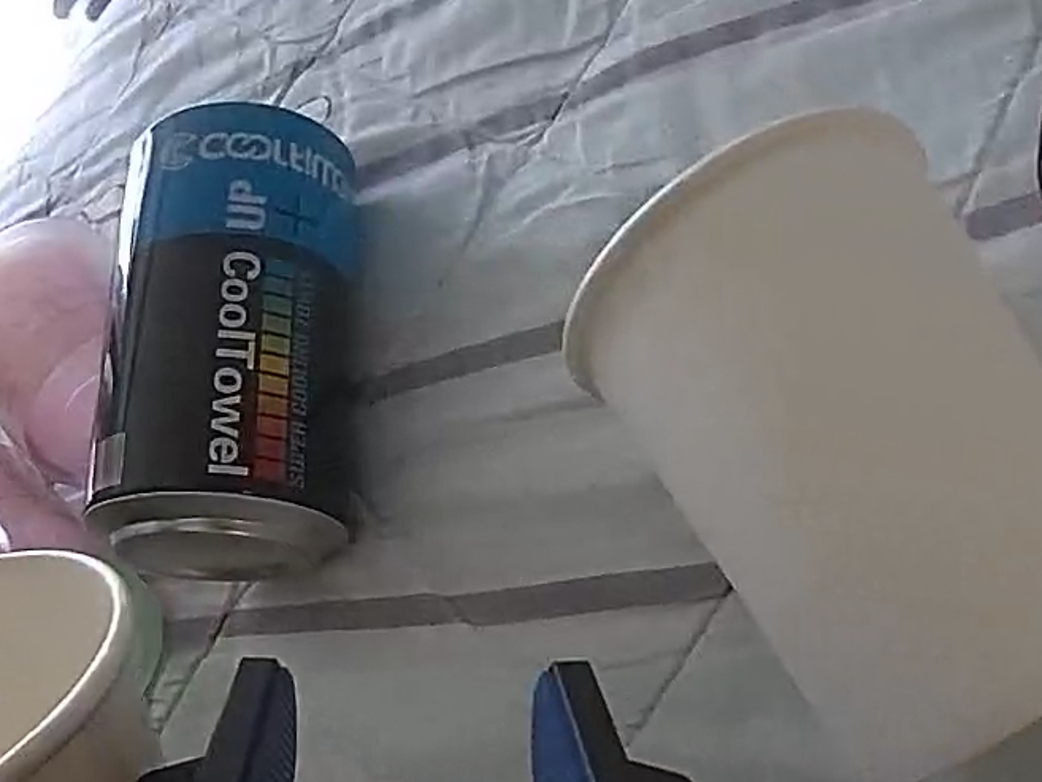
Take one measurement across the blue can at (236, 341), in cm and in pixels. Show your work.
True size ≈ 5.8 cm
Edges: (111, 332), (349, 350)
Apparent size = sqrt((349 - 111)^2 + (350 - 332)^2) = 239 px
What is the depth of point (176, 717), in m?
0.266
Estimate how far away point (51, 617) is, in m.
0.129
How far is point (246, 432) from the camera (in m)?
0.211
